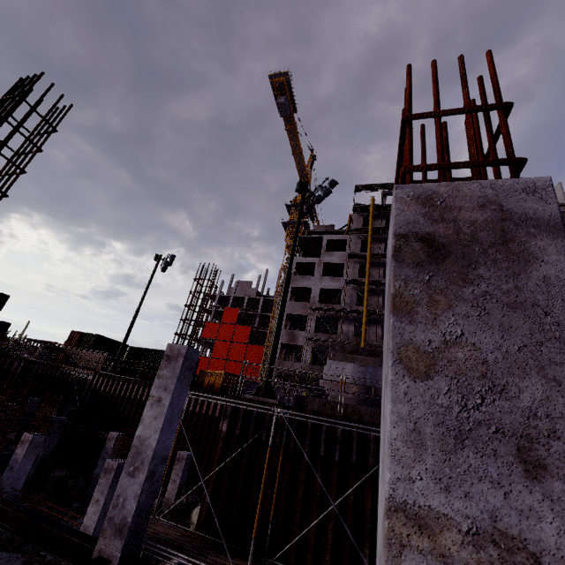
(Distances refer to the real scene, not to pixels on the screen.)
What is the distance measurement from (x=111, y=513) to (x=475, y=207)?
314 inches

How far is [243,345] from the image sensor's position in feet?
201

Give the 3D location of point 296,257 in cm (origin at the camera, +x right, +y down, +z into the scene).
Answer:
(201, -369, 4147)

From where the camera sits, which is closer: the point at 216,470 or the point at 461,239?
the point at 461,239

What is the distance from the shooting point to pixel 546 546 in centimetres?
72

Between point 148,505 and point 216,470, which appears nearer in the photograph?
point 148,505

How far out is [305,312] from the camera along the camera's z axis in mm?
37219

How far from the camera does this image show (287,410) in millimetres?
8359

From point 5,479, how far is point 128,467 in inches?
451

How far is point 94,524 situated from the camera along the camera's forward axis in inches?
409

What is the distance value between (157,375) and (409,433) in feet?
23.3

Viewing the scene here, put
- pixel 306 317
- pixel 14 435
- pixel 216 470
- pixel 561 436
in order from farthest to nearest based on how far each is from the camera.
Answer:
pixel 306 317
pixel 14 435
pixel 216 470
pixel 561 436

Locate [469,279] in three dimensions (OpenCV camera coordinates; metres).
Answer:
(0.70, -0.01, 1.06)

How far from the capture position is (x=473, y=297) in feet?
3.38

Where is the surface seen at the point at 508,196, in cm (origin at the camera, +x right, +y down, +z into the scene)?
(94, -36, 117)

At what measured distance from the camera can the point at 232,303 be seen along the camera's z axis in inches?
2918

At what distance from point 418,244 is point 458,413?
2.11ft

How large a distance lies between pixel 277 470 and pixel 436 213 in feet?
33.8

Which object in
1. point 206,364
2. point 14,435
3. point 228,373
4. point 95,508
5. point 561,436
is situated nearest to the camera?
point 561,436

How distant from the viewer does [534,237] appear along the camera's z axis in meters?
1.07

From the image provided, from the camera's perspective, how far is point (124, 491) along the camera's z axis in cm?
584

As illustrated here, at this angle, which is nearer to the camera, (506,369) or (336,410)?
(506,369)

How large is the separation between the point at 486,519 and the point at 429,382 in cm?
36
